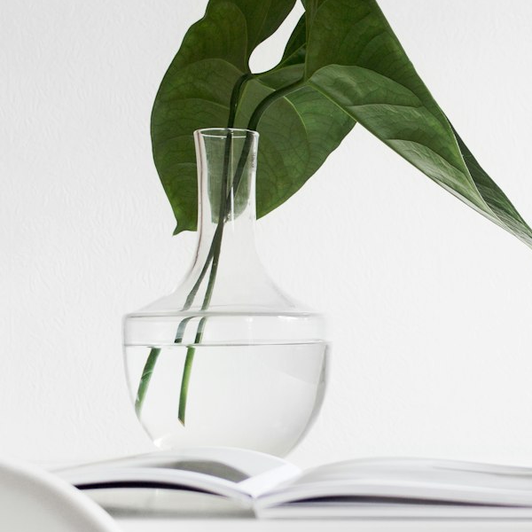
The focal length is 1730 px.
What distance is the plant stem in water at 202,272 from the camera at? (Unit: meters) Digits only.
1.3

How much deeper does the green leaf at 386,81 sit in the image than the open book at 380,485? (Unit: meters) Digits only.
0.2

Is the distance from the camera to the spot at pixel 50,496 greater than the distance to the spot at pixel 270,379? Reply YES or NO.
NO.

